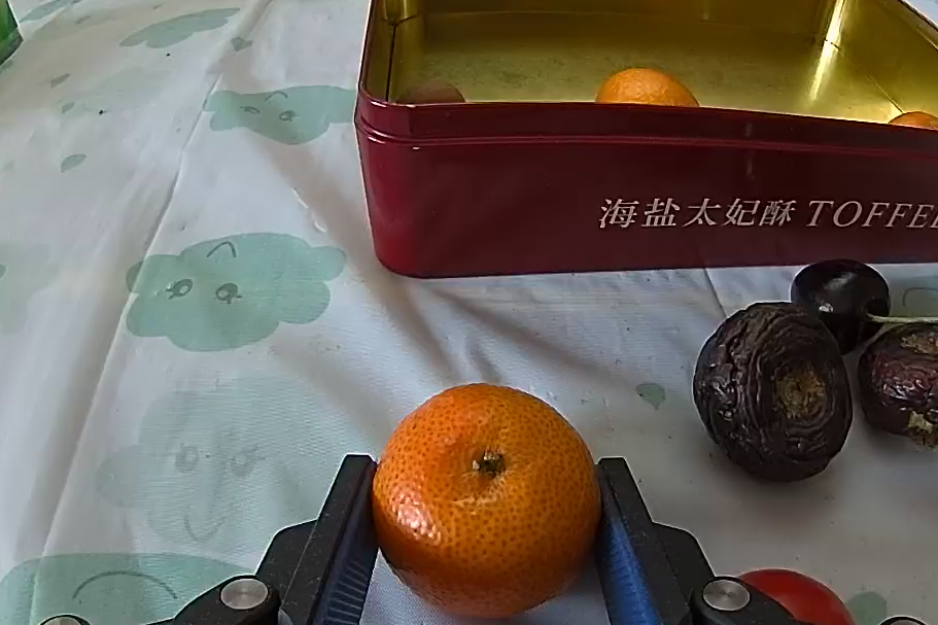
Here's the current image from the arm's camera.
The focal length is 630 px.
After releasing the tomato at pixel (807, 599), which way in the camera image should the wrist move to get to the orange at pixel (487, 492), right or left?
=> Left.
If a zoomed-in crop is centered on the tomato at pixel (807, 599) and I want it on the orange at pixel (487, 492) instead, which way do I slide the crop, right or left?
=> Left.
